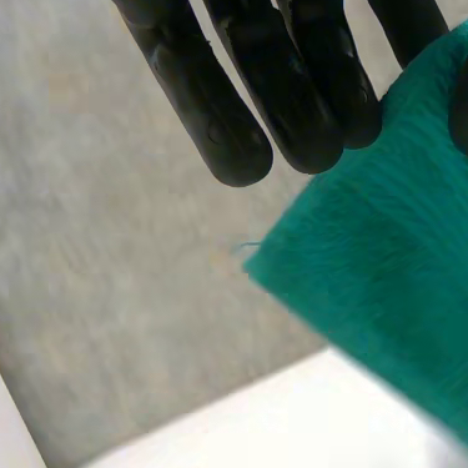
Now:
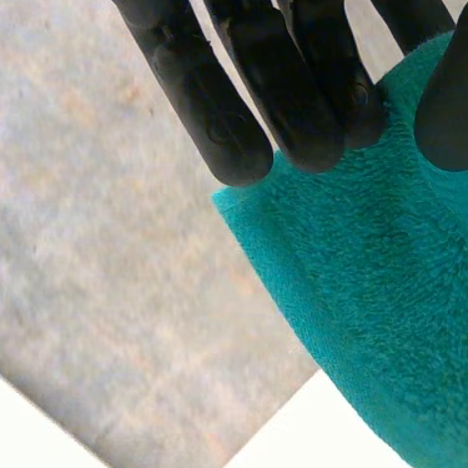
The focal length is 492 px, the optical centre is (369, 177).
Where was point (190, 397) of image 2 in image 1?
[123, 358]
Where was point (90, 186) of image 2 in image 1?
[113, 113]
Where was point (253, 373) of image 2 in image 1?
[195, 358]
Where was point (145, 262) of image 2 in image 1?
[134, 207]
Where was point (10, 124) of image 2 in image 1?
[63, 26]
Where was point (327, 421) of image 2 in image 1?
[252, 434]
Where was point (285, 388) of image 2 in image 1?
[220, 385]
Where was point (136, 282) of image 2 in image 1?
[118, 223]
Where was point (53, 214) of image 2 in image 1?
[66, 126]
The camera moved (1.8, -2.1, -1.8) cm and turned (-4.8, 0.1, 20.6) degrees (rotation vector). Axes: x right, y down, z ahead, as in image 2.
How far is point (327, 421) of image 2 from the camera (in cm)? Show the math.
Same point in image 1: (252, 434)
Lens distortion: small
With the camera's turn undone = (252, 434) rotated by (4.8, -0.1, -20.6) degrees = (343, 408)
Disparity in x = 343 - 327 = 16 px
Pixels from centre = 343 - 369 = -26 px
Depth = (focal length * move right - pixels from centre * move ahead) / disparity = (492 * 1.8 - (-26) * (-1.8)) / 16 = (885.6 - 46.8) / 16 = 838.8 / 16 = 52.4 cm
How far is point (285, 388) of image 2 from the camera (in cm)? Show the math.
Same point in image 1: (220, 385)
Lens distortion: small
With the camera's turn undone = (220, 385) rotated by (4.8, -0.1, -20.6) degrees = (297, 376)
Disparity in x = 297 - 285 = 12 px
Pixels from centre = 297 - 369 = -72 px
Depth = (focal length * move right - pixels from centre * move ahead) / disparity = (492 * 1.8 - (-72) * (-1.8)) / 12 = (885.6 - 129.6) / 12 = 756 / 12 = 63.0 cm
